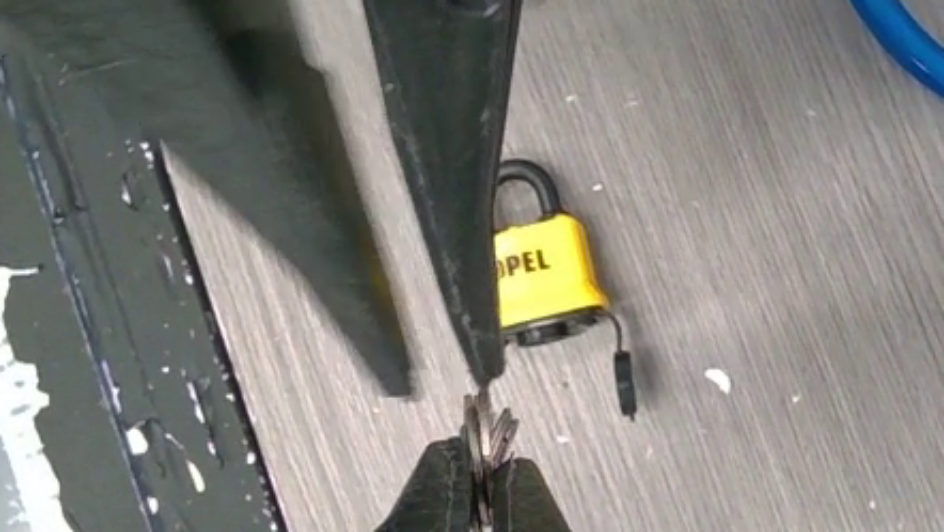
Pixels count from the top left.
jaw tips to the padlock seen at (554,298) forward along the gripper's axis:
14.0 cm.
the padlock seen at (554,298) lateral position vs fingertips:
Right: 2.0 cm.
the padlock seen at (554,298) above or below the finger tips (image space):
Above.
